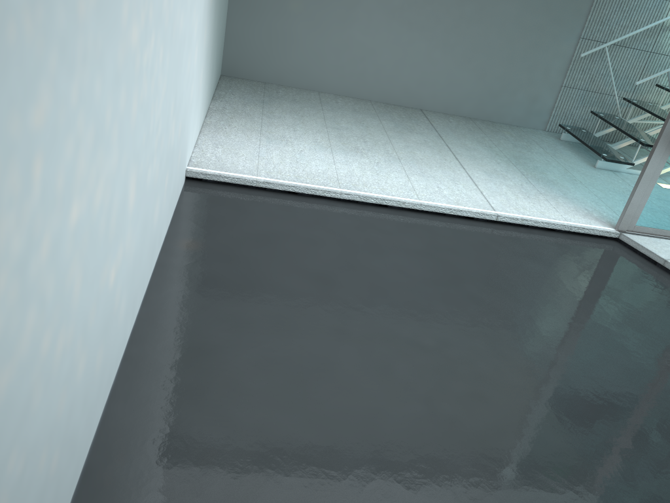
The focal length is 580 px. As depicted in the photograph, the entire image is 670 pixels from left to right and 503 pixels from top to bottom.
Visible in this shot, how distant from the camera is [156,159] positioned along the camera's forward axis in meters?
1.93

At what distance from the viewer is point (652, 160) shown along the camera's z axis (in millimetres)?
3143

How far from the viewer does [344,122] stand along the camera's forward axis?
164 inches

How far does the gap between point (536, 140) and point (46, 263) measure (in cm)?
448

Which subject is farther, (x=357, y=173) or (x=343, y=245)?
(x=357, y=173)

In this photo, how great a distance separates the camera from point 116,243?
1465mm

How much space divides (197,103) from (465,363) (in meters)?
1.93

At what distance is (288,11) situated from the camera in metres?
4.50

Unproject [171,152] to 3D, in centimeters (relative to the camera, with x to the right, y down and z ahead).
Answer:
(-65, -31, 230)

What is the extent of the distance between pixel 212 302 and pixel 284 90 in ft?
9.47

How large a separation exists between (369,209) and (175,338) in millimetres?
1454

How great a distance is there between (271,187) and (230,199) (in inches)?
9.7

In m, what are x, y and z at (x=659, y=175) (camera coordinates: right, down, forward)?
(1.79, -0.31, 3.20)

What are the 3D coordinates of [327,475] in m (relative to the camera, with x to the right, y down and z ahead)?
(-0.02, 0.65, 1.54)

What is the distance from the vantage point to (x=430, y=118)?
4.76m

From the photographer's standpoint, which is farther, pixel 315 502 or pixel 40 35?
pixel 315 502

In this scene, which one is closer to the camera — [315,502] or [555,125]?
[315,502]

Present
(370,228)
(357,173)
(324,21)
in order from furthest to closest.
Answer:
(324,21) → (357,173) → (370,228)

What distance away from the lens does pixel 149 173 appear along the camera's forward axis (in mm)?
1835

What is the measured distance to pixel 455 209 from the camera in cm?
316

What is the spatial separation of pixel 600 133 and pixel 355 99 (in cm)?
212

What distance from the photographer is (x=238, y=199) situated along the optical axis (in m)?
2.88

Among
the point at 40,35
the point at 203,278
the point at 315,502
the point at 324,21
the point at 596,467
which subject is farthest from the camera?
the point at 324,21
